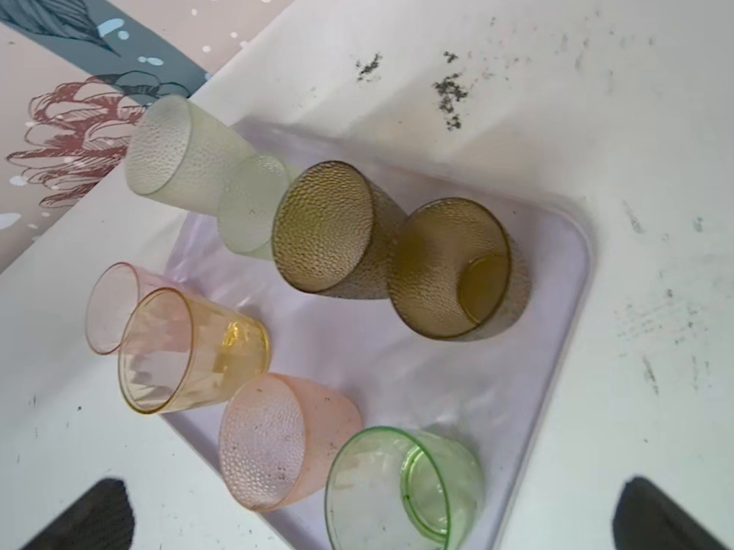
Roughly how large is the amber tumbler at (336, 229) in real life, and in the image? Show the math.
Physical size ≈ 7.3 cm
Endpoints: (321, 294), (351, 166)
Size in the image = √((351 - 321)² + (294 - 166)²) = 131 px
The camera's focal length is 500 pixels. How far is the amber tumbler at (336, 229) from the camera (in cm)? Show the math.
Depth = focal length · physical size / size in the image = 500 · 7.3 / 131 = 27.9 cm
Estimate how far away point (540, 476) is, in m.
0.290
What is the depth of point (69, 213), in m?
0.667
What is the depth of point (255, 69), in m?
0.533
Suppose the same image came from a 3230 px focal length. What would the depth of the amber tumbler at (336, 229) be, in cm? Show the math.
Depth = focal length · physical size / size in the image = 3230 · 7.3 / 131 = 180.0 cm
